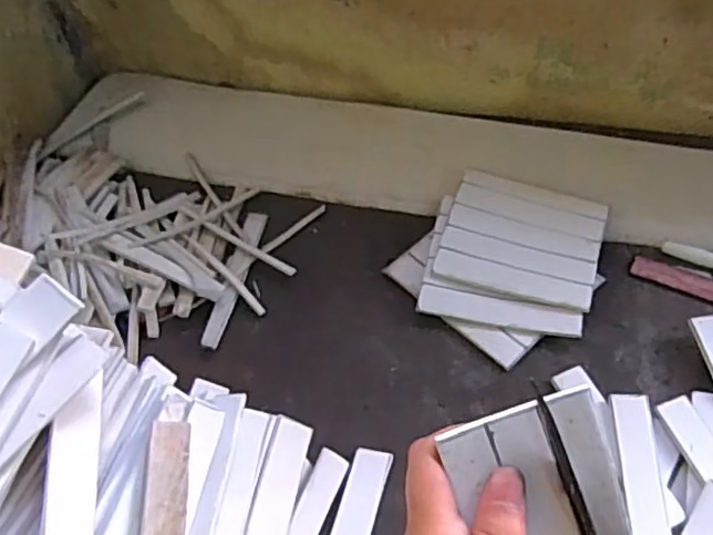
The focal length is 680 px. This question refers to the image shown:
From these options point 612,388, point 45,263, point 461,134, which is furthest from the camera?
point 461,134

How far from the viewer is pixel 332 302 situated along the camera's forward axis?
0.462m

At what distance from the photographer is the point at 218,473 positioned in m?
0.352

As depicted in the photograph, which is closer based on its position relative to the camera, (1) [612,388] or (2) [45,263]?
(1) [612,388]

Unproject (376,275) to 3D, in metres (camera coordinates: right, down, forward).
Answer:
(0.015, 0.005, 0.471)

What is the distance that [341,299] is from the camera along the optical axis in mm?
462

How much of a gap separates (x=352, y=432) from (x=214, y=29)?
34.7 cm

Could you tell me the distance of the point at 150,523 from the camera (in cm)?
32.5

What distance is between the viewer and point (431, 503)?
0.801 ft

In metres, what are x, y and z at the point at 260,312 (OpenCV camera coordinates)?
(-0.063, 0.030, 0.459)

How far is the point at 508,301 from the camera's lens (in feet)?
1.439

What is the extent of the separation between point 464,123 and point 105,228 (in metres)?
0.285

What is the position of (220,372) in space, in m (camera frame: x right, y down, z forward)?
(-0.085, 0.067, 0.435)

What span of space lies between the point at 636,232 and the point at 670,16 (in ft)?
0.507

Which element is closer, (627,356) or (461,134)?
(627,356)

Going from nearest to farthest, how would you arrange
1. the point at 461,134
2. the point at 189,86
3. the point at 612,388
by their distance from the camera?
the point at 612,388, the point at 461,134, the point at 189,86

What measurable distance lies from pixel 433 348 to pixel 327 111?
9.85 inches

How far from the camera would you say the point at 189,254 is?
48.0 cm

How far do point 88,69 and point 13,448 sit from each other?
412 mm

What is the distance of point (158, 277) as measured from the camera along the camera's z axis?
463mm

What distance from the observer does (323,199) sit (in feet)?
1.700

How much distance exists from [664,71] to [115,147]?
429 mm

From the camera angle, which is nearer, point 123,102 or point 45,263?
point 45,263
